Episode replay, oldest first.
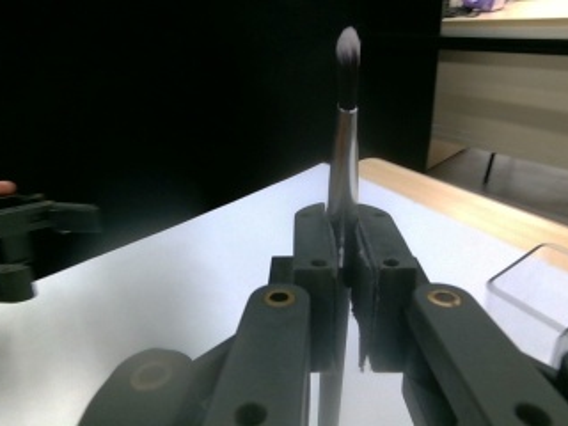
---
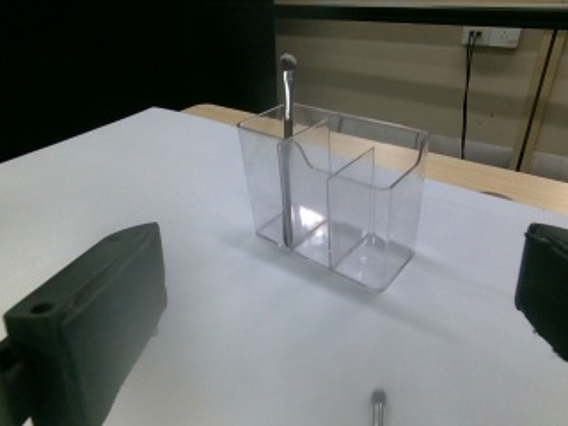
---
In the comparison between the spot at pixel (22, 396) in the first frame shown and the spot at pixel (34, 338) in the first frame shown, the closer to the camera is the spot at pixel (22, 396) in the first frame shown.
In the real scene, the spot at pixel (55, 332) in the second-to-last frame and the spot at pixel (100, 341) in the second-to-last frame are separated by 55 mm, point to point.
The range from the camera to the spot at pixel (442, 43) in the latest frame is 1302 mm.
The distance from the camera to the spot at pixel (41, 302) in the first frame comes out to 434 mm.
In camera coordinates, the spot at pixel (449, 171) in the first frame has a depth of 1943 mm.
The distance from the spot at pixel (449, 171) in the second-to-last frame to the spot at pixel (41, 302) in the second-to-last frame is 1907 mm.
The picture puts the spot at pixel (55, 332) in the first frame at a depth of 388 mm.
